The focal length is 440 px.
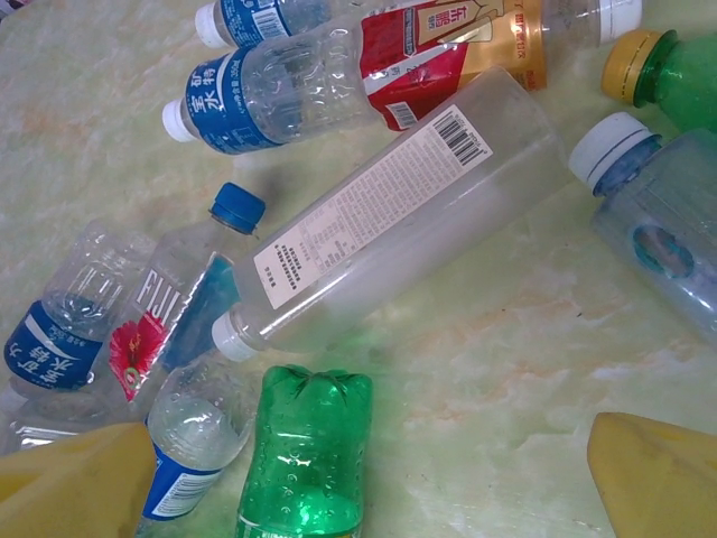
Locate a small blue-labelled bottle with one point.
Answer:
(185, 448)

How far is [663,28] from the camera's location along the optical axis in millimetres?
219

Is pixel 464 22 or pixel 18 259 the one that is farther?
pixel 18 259

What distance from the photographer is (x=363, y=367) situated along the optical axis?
251 millimetres

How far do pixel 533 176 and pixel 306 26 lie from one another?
0.179m

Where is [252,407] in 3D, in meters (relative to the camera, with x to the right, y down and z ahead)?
(-0.065, 0.082, 0.261)

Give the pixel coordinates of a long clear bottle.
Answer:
(403,225)

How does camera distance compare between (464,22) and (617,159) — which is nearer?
(617,159)

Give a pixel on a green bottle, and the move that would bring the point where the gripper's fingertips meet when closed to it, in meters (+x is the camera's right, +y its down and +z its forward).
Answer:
(305, 448), offset (-0.027, 0.045, 0.105)

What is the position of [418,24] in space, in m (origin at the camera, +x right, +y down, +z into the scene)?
(0.028, -0.122, 0.216)

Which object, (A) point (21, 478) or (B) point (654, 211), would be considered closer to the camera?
(A) point (21, 478)

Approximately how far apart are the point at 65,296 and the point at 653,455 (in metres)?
0.338

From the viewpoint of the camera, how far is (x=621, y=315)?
200mm

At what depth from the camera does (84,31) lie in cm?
49.0

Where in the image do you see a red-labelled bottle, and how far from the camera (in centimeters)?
[448, 50], 21.0 centimeters

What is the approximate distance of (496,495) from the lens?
0.675 feet

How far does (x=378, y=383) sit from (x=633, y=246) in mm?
143

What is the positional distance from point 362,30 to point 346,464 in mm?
220

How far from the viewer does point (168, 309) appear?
25.6 cm

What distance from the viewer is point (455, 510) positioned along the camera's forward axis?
0.212 meters

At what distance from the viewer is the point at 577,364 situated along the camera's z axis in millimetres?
203
